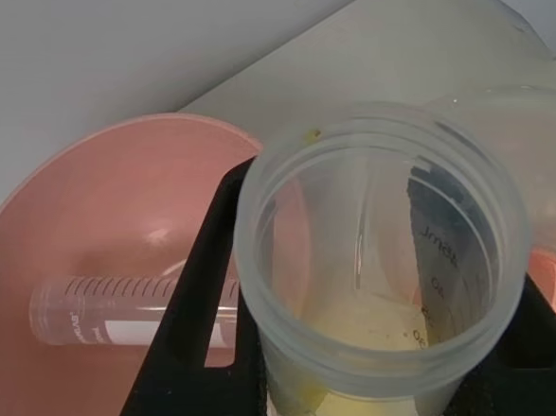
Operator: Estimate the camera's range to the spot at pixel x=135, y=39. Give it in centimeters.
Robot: The spot at pixel x=135, y=39 sits about 32.7 centimeters away.
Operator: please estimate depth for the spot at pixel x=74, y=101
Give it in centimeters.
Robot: 33.6 centimeters or so.
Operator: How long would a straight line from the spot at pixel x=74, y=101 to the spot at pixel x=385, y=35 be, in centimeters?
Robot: It's about 17.9 centimeters.
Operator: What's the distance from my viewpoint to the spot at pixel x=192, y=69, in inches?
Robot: Close to 14.1 inches.
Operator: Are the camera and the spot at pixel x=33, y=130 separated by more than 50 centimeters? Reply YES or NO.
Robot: NO
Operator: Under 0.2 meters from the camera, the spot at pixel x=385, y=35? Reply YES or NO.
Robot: NO
